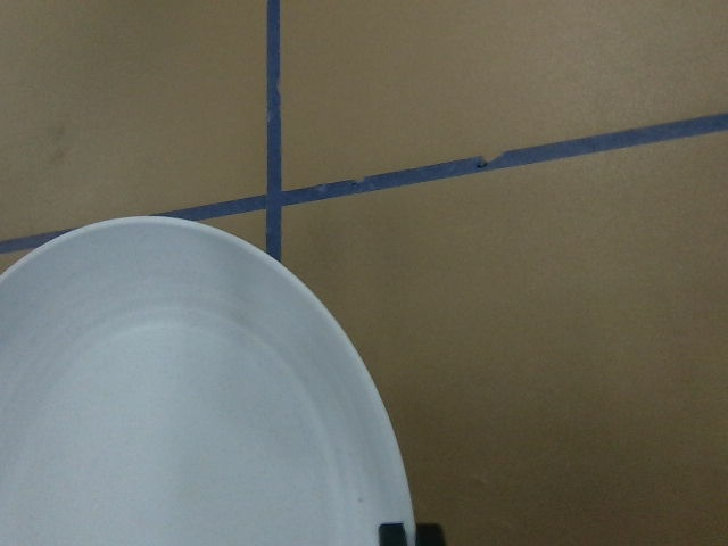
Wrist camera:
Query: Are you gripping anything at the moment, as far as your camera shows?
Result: I can't see anything being gripped in this view, though only a small dark shape that may be the gripper's tip shows at the bottom edge.
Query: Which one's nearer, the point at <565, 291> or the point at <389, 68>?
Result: the point at <565, 291>
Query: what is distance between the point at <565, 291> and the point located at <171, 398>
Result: 19.1 centimetres
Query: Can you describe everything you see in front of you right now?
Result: A pale, round dish with a raised rim fills the lower left of the view, partly cut off by the frame. It rests on a plain brown surface marked with two crossing strips of blue tape, one of which has some nicks along its edge. A small dark object pokes in at the bottom edge, near the rim of the dish.
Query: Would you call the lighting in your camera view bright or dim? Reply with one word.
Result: Dim
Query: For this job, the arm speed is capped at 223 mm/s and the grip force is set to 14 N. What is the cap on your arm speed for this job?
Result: My arm speed is capped at 223 mm/s.
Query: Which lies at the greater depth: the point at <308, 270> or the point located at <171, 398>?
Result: the point at <308, 270>
